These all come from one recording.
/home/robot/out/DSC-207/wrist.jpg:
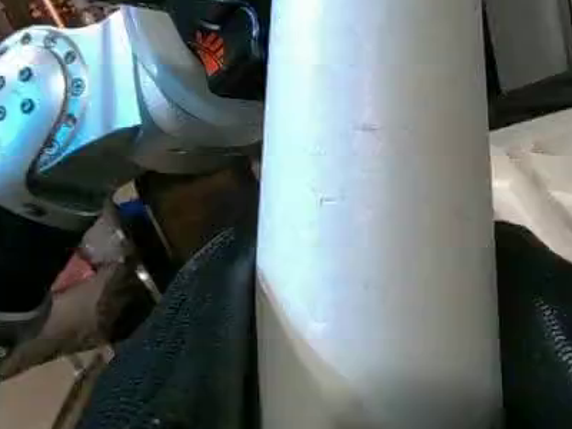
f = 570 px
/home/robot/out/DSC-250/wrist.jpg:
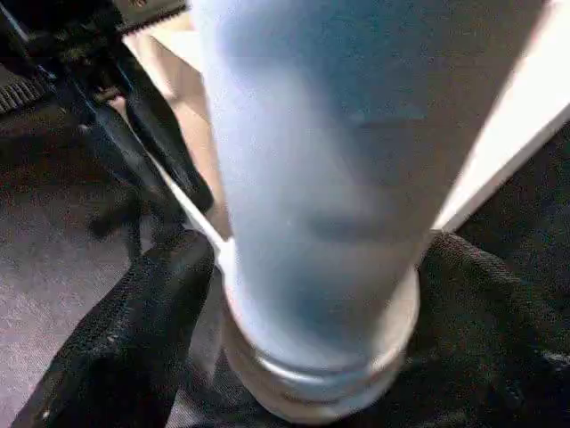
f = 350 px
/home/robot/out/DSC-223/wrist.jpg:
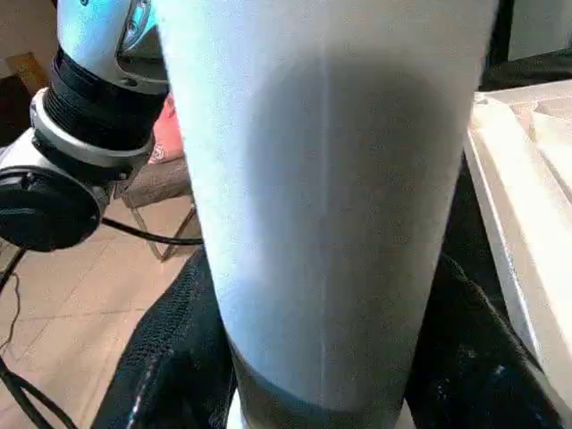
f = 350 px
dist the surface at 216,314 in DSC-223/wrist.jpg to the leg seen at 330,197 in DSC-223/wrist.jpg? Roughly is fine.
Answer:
Roughly 0.04 metres in a straight line.
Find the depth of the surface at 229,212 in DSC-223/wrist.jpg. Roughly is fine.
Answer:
Roughly 0.05 metres from the viewpoint.
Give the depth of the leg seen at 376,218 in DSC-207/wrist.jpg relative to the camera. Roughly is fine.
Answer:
It's 0.08 metres away.
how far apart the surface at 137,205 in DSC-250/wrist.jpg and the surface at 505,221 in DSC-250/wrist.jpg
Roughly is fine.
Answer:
About 0.21 metres apart.
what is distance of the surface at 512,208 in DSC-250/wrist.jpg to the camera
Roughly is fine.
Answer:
0.19 metres, roughly.
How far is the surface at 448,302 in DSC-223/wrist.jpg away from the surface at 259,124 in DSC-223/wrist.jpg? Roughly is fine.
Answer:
Close to 0.05 metres.
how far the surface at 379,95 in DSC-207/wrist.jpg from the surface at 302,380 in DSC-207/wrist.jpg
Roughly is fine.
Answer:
About 0.04 metres.
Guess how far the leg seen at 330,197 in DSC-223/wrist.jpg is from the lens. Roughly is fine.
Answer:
I'd say 0.05 metres.
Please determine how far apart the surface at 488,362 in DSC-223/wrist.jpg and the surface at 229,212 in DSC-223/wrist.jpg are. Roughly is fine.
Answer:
Around 0.05 metres.
